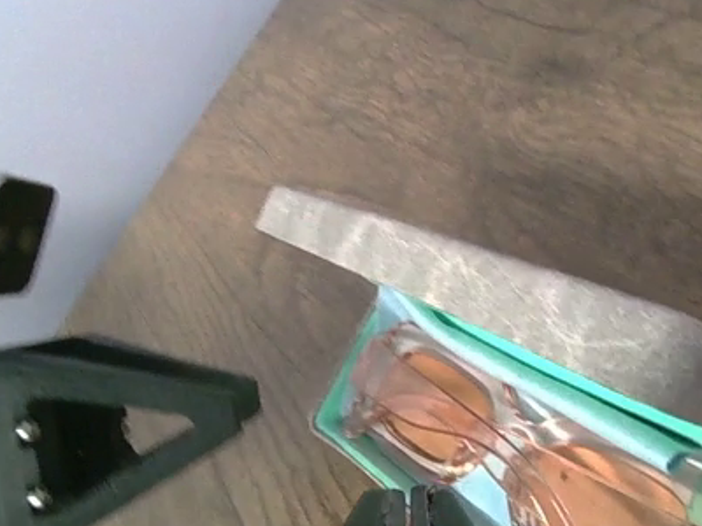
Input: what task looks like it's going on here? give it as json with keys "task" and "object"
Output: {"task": "probably handling glasses in an open case, either taking them out, putting them in or closing it", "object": "glasses and their case"}
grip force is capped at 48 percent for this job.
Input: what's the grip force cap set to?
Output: 48 percent
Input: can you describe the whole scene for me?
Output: an open case with a teal edge and a grey marbled flap sits on a brown wood-look surface, with a pair of clear-framed glasses with tinted lenses inside. black gripper parts poke in from the left and bottom edges, and there's a plain pale area in the upper left.
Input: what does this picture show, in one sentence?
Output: it shows a black gripper near an open glasses case with clear-framed, tinted glasses inside, on a brown wood-look surface.
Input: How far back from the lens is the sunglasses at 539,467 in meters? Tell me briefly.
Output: About 0.203 m from the camera.
